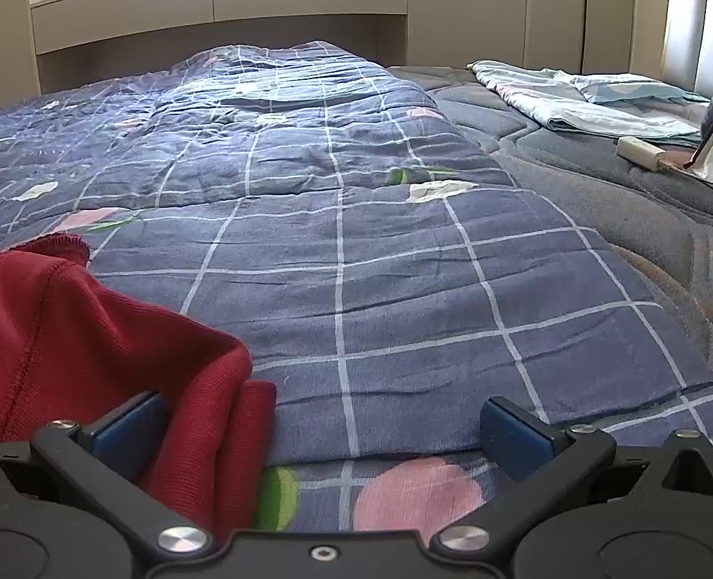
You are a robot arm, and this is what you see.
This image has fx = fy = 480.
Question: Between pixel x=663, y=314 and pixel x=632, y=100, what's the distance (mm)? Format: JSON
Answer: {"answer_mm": 830}

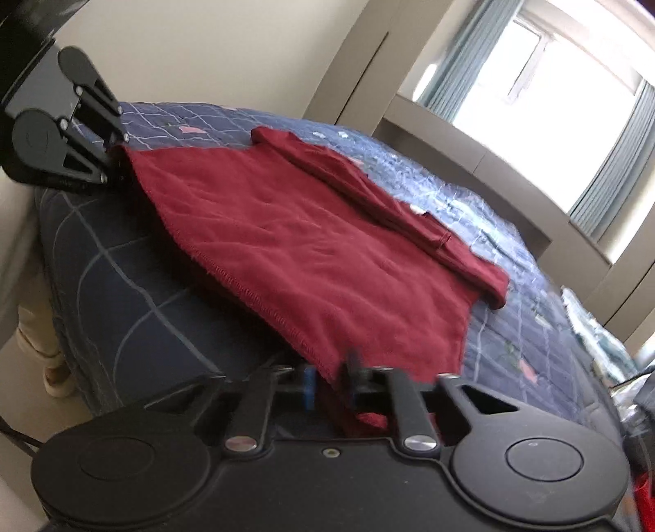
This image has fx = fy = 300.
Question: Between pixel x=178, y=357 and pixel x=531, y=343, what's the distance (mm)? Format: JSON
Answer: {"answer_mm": 453}

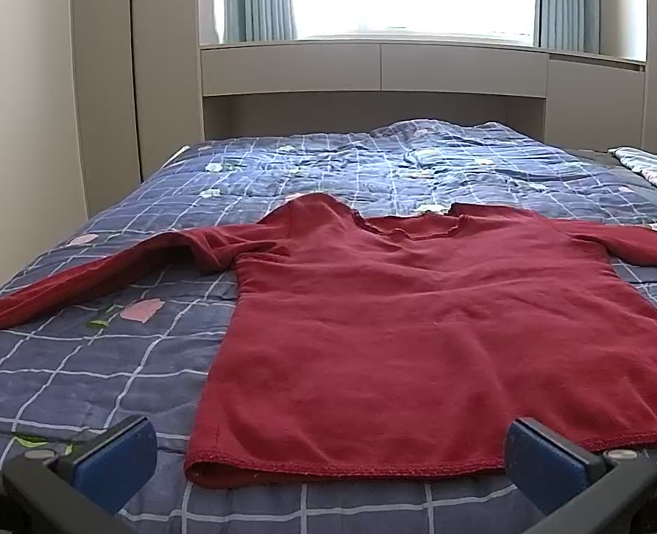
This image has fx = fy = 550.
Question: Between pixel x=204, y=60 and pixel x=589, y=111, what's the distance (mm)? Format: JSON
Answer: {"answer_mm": 1572}

